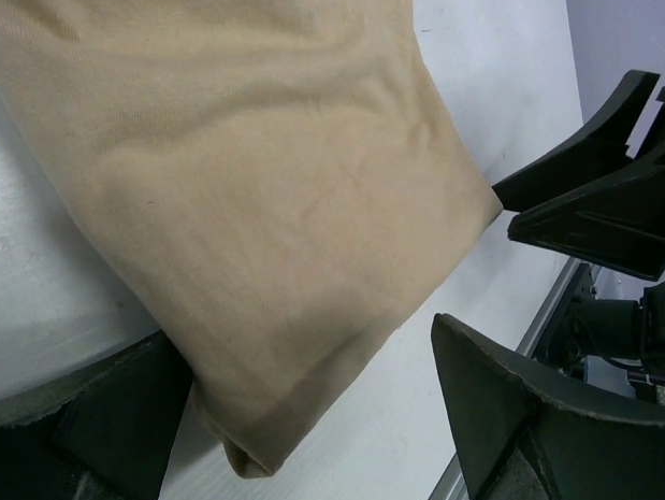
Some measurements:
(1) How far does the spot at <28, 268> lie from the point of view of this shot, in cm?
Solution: About 11.3 centimeters from the camera.
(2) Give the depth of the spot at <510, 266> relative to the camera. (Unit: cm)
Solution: Looks like 35.0 centimeters.
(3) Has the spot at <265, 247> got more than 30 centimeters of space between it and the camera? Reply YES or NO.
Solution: NO.
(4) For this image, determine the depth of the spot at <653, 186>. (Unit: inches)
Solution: Maybe 8.2 inches.
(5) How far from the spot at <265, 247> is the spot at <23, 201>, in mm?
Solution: About 70 millimeters.
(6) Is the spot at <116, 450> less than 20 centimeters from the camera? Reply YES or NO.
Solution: YES.
